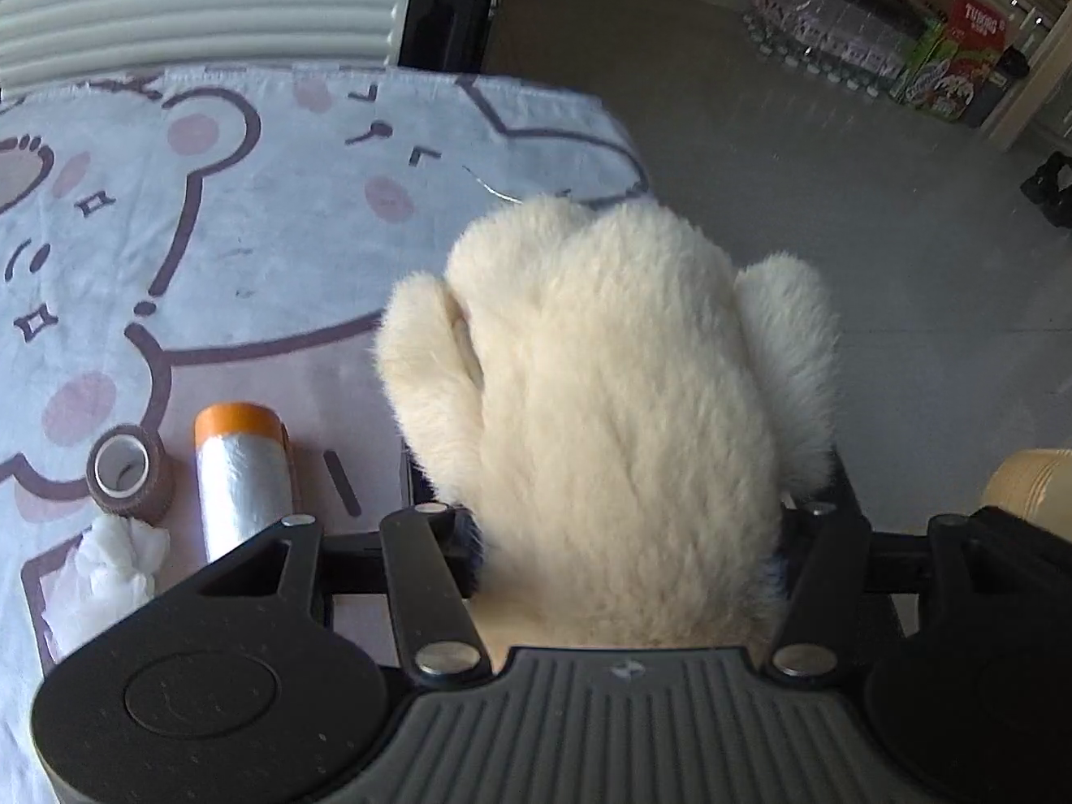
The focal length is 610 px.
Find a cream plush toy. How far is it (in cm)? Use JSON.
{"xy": [620, 402], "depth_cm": 10.1}
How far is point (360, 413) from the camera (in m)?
0.283
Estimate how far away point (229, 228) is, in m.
0.317
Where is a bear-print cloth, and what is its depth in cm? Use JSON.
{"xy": [188, 237], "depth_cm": 30.2}
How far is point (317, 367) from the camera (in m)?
0.289
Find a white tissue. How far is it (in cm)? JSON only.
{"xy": [129, 542], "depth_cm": 17.8}
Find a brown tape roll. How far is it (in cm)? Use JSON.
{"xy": [129, 468], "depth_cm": 20.0}
